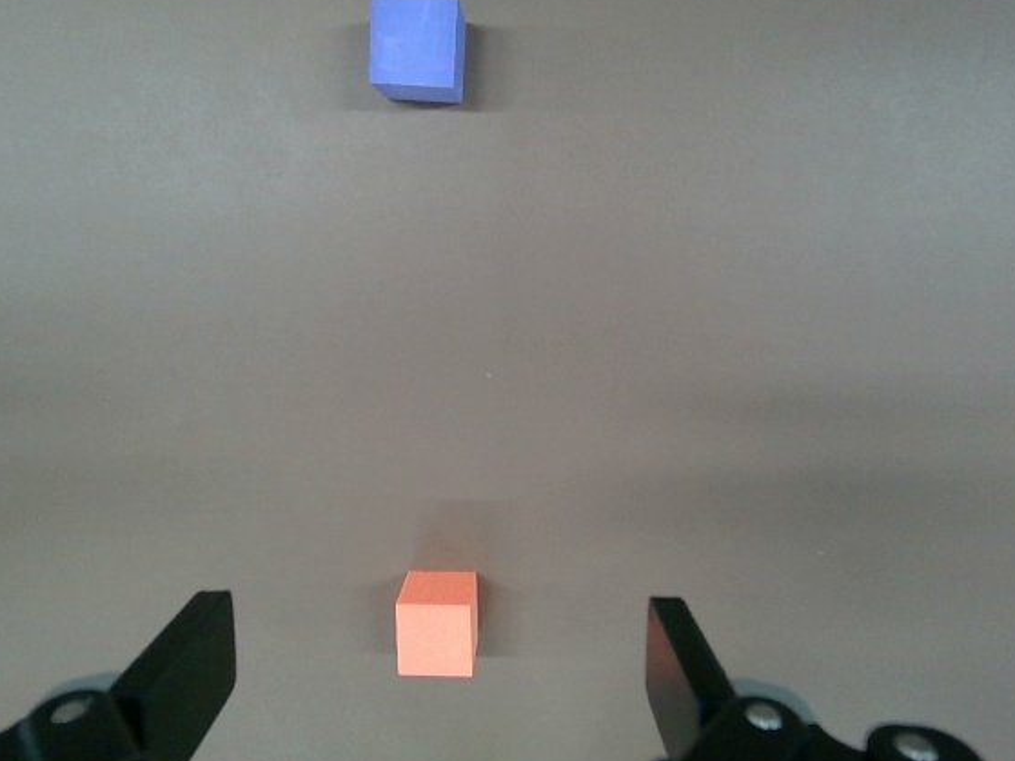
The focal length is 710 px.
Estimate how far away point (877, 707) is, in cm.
61.5
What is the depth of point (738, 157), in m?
0.543
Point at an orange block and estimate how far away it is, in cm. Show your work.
Pixel: (438, 622)
Opposite edges: (436, 571), (436, 676)
Size in pixels = 676 − 571 = 105 px
Actual size ≈ 8.4 cm
Depth = focal length × actual size ÷ size in pixels = 710 × 8.4 ÷ 105 = 56.8 cm
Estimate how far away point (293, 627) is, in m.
0.631
